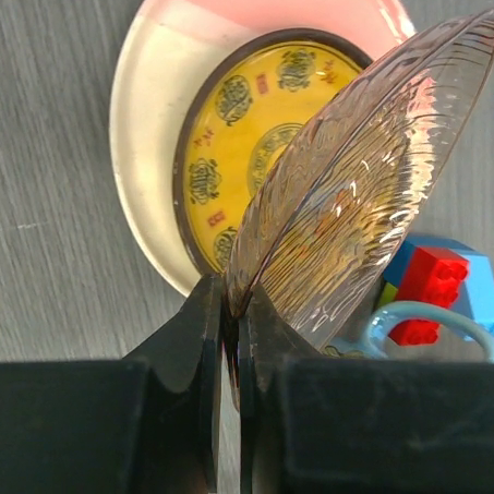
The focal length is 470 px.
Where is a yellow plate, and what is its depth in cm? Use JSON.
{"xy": [278, 79], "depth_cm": 24.1}
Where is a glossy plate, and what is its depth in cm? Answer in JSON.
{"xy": [207, 9], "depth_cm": 22.5}
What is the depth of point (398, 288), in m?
0.308
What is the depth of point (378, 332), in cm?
29.4
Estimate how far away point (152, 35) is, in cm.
21.0
